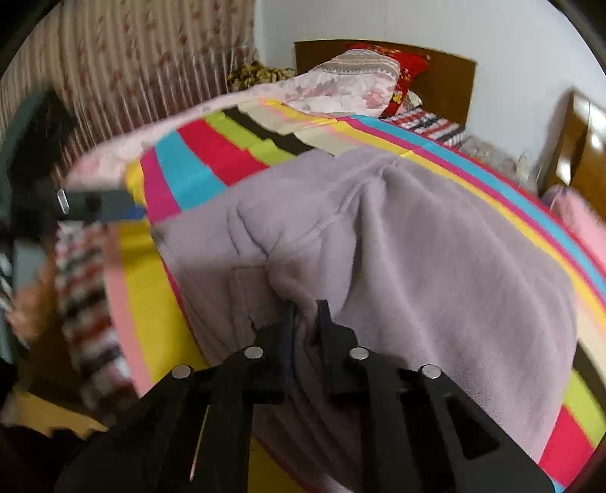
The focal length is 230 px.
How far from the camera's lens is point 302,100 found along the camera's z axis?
92.6 centimetres

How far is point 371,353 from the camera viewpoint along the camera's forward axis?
74 millimetres

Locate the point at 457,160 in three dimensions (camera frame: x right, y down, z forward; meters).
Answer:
(0.279, -0.165, 0.336)

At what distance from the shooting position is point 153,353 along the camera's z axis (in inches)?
5.45

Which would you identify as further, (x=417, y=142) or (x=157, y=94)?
(x=157, y=94)

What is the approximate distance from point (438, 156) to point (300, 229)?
0.34 meters

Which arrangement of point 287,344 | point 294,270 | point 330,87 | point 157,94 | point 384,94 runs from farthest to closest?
point 157,94 > point 330,87 > point 384,94 > point 294,270 > point 287,344

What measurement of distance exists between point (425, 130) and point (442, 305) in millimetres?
1144

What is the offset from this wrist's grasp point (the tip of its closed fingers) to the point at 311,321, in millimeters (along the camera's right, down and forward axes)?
(3, -3, -19)

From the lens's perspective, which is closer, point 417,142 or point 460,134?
point 417,142

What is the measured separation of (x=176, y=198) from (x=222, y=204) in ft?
0.39

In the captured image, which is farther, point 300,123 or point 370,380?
point 300,123

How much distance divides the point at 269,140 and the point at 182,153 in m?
0.16

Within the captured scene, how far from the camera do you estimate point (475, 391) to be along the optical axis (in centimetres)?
8.4

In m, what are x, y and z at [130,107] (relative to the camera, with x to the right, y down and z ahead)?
(-1.362, -1.127, 1.174)

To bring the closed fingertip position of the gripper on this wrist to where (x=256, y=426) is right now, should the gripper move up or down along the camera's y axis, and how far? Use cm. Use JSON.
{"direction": "down", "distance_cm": 5.8}

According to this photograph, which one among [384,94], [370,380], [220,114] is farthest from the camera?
[384,94]

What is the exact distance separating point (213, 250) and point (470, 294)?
0.623 ft

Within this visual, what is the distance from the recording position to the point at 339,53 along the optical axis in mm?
1270

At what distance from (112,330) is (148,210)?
0.580 ft

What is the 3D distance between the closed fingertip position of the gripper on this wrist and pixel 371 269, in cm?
5.0

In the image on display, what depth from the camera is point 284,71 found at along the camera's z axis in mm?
1609

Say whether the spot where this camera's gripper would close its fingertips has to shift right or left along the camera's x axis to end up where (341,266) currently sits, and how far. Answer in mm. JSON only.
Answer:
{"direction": "right", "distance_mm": 22}

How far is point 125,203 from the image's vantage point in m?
0.09

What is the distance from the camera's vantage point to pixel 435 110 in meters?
1.10

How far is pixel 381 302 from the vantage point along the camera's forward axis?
0.415 ft

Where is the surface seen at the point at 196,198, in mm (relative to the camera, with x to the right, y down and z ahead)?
(-134, -66, 265)
